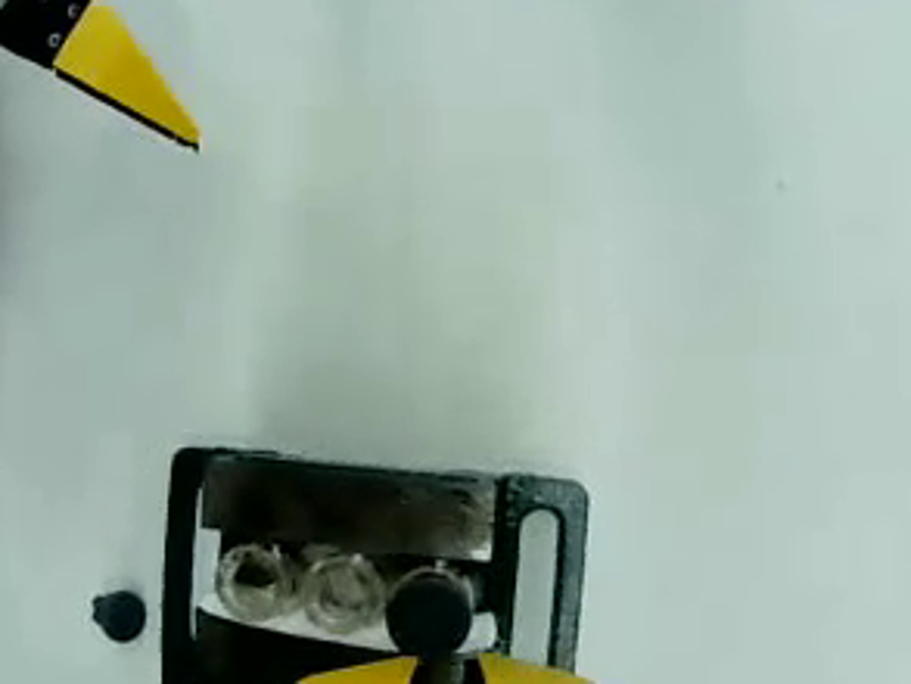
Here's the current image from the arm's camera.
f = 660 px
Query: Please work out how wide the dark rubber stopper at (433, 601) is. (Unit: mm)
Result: 19 millimeters.
